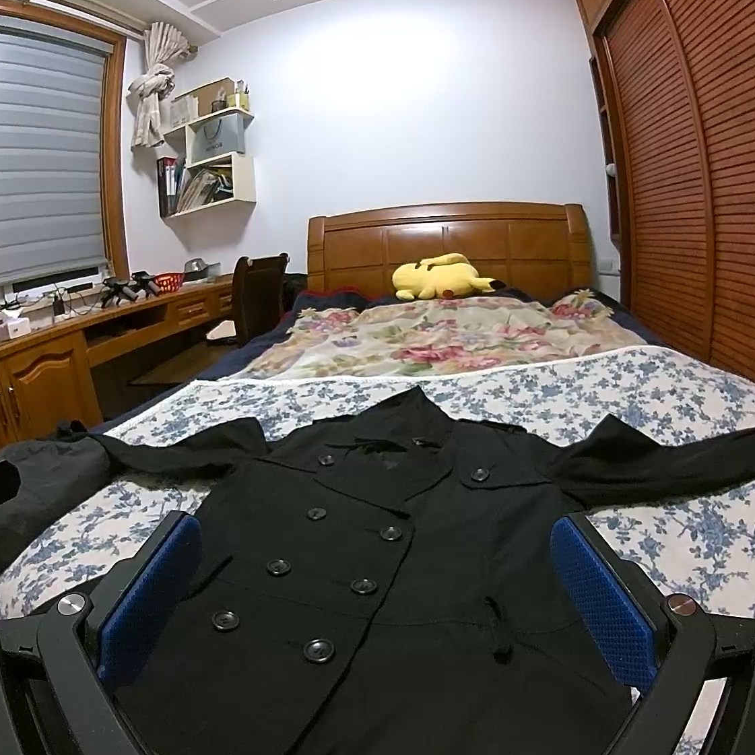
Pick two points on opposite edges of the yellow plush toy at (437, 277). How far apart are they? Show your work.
Actual span ≈ 37.3 cm
Opposite edges: (393, 283), (476, 272)
Span in pixels = √((476 - 393)² + (283 - 272)²) = 84 px
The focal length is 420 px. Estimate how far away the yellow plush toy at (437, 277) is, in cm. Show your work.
Depth = focal length · actual span / span in pixels = 420 · 37.3 / 84 = 186.5 cm
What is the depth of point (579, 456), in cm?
46.8
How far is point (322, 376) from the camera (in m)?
1.058
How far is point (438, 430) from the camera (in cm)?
63.8
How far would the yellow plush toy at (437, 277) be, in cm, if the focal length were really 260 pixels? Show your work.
Depth = focal length · actual span / span in pixels = 260 · 37.3 / 84 = 115.5 cm
